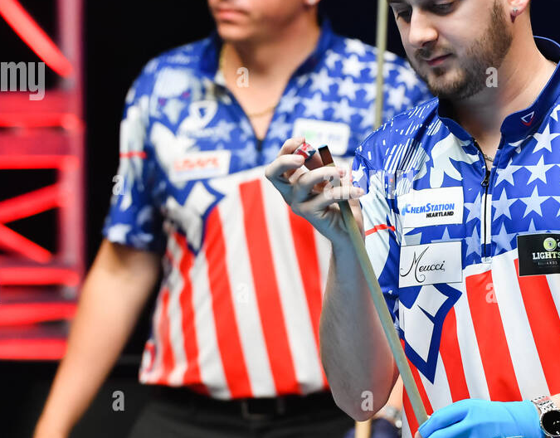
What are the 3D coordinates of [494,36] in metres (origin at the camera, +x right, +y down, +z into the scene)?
(0.33, -0.28, 1.77)

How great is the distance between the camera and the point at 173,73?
113 inches

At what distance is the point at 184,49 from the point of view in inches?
115

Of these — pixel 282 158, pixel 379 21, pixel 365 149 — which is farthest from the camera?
pixel 379 21

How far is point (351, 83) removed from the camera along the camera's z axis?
2739 mm

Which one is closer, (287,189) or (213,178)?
(287,189)

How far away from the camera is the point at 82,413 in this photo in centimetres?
294

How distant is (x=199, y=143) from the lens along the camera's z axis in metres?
2.75

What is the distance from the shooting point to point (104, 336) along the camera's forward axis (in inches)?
111

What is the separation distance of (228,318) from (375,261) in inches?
34.6

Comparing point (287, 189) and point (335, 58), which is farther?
point (335, 58)

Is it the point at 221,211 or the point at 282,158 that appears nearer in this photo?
the point at 282,158

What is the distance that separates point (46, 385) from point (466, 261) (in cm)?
174

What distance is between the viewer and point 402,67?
9.01ft

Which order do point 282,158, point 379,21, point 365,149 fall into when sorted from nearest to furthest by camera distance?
point 282,158 → point 365,149 → point 379,21

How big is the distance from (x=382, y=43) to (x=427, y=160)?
2.47 feet

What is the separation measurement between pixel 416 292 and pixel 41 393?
1672mm

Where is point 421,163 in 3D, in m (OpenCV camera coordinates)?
(0.23, -0.09, 1.88)

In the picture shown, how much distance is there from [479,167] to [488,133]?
6 centimetres

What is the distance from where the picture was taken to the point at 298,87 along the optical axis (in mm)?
2766

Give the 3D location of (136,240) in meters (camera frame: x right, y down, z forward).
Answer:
(-0.34, 0.05, 2.77)

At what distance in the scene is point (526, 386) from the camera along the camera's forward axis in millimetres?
1779

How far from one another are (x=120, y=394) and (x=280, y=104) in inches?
36.3
